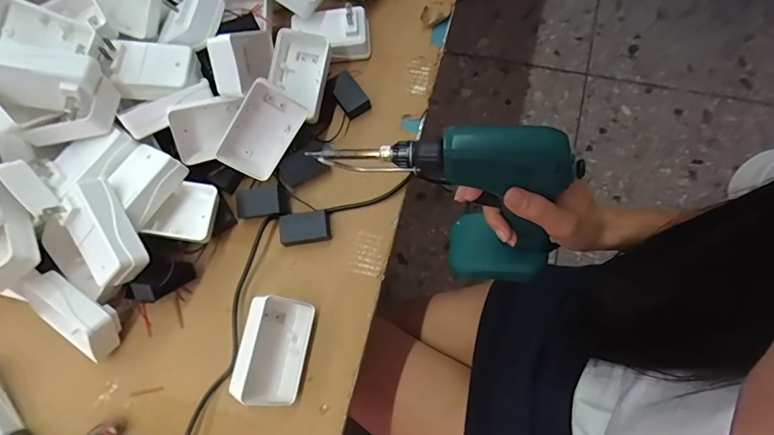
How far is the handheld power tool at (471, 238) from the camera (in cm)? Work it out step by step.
Edges: (305, 154), (575, 156)
Physical size across the view ~ 21.9 cm
Apparent size = sqrt((575 - 305)**2 + (156 - 154)**2) = 270 px
Focal length ~ 420 px
Depth = focal length * physical size / apparent size = 420 * 21.9 / 270 = 34.1 cm
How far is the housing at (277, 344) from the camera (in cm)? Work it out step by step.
Edges: (284, 297), (259, 406)
Physical size across the view ~ 10.1 cm
Apparent size = sqrt((284 - 259)**2 + (406 - 297)**2) = 112 px
Depth = focal length * physical size / apparent size = 420 * 10.1 / 112 = 37.9 cm
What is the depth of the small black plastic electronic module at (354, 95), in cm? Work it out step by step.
Edges: (337, 75), (364, 113)
Physical size across the view ~ 5.1 cm
Apparent size = sqrt((364 - 337)**2 + (113 - 75)**2) = 47 px
Depth = focal length * physical size / apparent size = 420 * 5.1 / 47 = 45.6 cm
